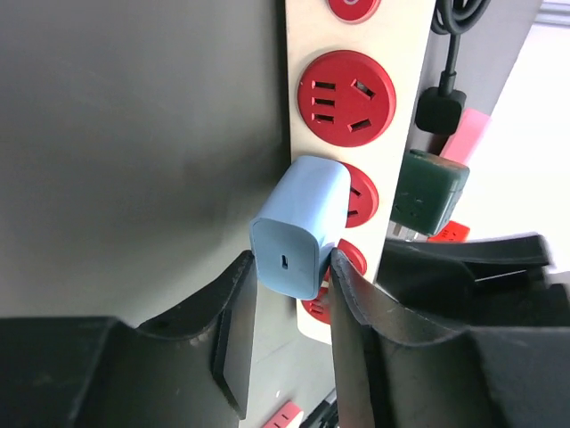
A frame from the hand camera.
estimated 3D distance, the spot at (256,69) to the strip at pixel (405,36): 5.4 cm
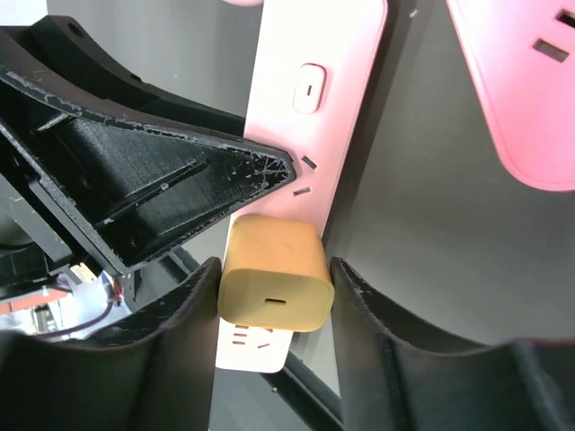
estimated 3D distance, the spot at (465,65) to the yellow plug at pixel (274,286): 10.4 cm
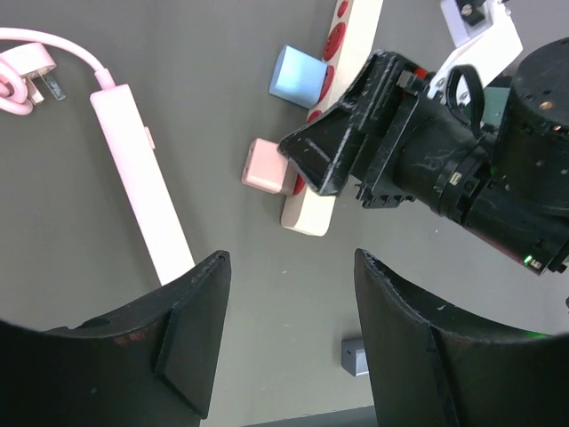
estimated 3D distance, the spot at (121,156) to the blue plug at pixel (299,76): 16.6 cm
